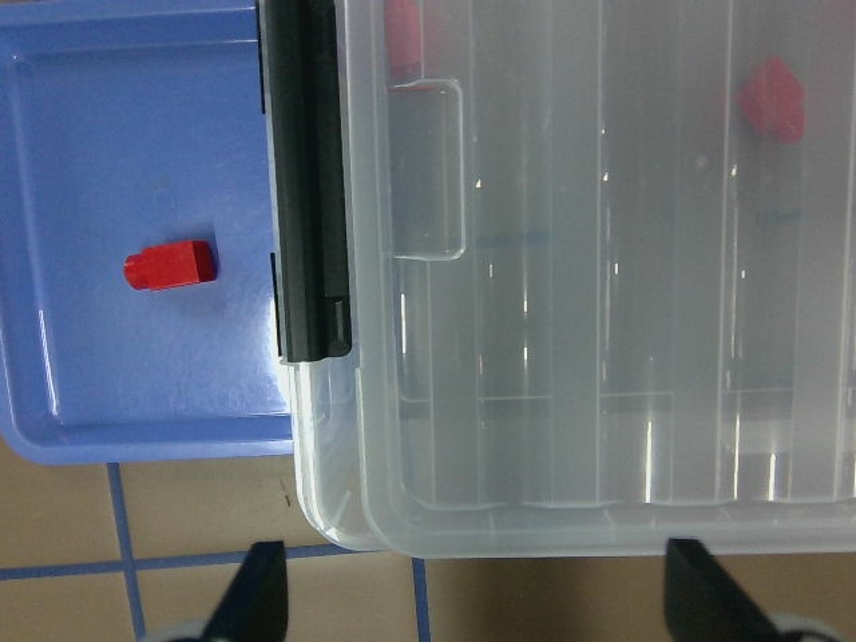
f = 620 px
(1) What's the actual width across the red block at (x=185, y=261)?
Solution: Approx. 3.0 centimetres
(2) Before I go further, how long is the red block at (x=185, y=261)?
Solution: Approx. 6.3 centimetres
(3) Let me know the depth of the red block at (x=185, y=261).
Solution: Approx. 45.0 centimetres
